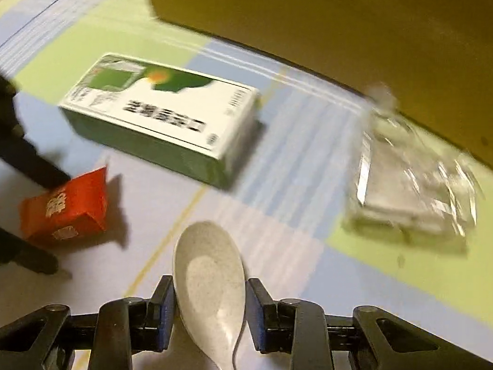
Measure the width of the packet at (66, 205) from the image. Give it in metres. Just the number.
0.028

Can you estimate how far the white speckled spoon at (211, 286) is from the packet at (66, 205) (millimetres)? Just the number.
83

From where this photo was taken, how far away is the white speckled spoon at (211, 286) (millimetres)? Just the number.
145

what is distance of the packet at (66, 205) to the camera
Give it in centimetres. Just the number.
16.7

